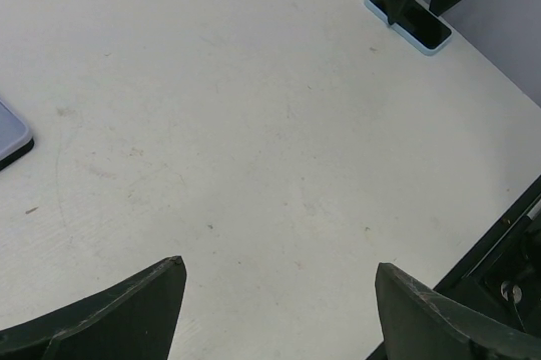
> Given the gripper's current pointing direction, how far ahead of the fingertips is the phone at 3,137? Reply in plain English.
The forward offset of the phone at 3,137 from the gripper's fingertips along the tool axis is 24.6 cm.
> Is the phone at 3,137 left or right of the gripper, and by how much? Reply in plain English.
Laterally, the phone at 3,137 lies away from the gripper tips by 30.4 cm to the left.
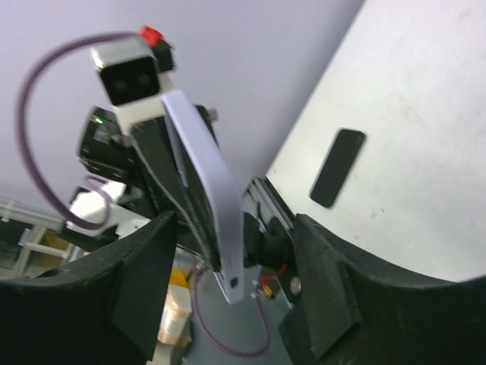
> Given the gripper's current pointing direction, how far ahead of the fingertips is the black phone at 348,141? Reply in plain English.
The forward offset of the black phone from the gripper's fingertips along the tool axis is 32.2 cm.
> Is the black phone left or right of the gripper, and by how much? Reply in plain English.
Laterally, the black phone lies away from the gripper tips by 19.6 cm to the right.
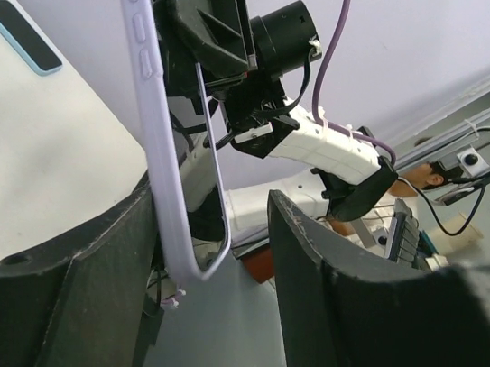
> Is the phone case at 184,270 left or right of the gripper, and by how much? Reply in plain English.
Laterally, the phone case at 184,270 lies away from the gripper tips by 1.0 cm to the left.
